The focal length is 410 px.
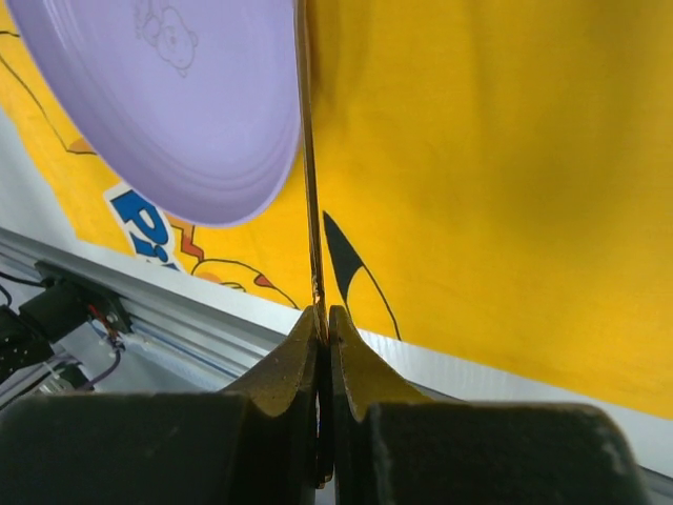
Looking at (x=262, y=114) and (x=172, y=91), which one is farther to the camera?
(x=172, y=91)

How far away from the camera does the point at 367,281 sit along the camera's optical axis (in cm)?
22.9

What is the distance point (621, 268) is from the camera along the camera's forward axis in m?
0.15

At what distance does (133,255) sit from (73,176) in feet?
0.28

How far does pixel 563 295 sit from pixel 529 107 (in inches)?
3.09

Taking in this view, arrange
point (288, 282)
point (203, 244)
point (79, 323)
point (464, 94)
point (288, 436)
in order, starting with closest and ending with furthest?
point (288, 436), point (464, 94), point (288, 282), point (203, 244), point (79, 323)

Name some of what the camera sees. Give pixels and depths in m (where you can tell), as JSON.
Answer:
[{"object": "plate", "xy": [168, 95], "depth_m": 0.228}, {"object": "spoon handle", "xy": [308, 159]}]

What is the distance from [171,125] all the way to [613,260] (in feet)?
0.76

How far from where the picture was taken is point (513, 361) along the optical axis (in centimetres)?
20.4

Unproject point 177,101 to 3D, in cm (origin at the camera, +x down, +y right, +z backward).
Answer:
(-8.6, -8.8, -22.6)

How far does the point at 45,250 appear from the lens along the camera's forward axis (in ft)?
1.78

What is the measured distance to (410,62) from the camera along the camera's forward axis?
0.490ft

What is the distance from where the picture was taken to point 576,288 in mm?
164

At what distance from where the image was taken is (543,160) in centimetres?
14.4

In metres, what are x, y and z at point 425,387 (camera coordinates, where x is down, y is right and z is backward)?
(0.083, 0.056, -0.259)

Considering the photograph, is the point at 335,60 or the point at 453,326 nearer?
the point at 335,60

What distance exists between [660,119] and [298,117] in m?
0.12

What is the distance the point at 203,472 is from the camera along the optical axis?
0.098 ft
